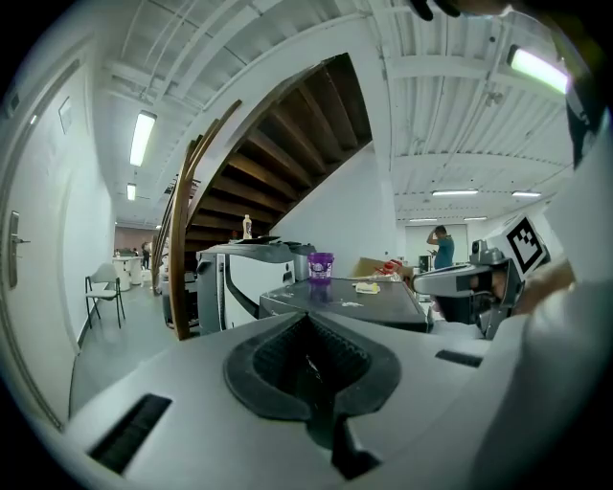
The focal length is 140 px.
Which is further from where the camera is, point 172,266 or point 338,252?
point 338,252

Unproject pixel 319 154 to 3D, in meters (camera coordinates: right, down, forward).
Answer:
(0.165, -1.095, 1.630)

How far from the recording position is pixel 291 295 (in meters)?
0.585

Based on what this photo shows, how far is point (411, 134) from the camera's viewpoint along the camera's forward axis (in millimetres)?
1438

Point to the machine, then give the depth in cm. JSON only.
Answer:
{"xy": [243, 278], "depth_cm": 79.6}

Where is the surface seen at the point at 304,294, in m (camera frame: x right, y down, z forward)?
(-0.009, 0.222, 0.602)

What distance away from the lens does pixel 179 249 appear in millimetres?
1263

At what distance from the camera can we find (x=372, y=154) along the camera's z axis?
170.4cm

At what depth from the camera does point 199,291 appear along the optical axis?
0.897 metres

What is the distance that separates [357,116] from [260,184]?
1.374 meters

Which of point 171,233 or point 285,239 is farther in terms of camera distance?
point 285,239

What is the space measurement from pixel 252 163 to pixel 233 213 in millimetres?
648

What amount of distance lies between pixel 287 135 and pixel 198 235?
1.548 metres

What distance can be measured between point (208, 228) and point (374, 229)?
6.961 ft

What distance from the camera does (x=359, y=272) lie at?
3.897 ft

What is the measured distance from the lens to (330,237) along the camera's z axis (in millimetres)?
1877

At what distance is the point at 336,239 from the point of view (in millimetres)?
1844

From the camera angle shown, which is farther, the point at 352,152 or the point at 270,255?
the point at 352,152
